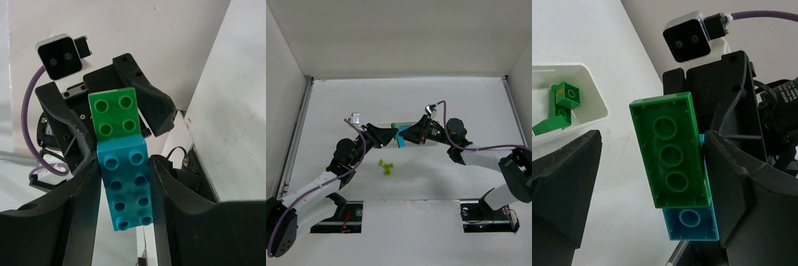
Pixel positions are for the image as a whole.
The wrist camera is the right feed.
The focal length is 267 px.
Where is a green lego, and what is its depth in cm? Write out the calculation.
Position in the image: (675, 149)
Endpoints: (643, 159), (700, 148)
Size in pixels = sqrt((700 - 643)**2 + (159 - 148)**2) = 58 px
True size ~ 3.2 cm
Distance from the camera = focal length * true size / size in pixels = 267 * 3.2 / 58 = 14.7 cm
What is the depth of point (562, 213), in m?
0.095
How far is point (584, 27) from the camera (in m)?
0.588
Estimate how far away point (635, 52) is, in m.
0.750
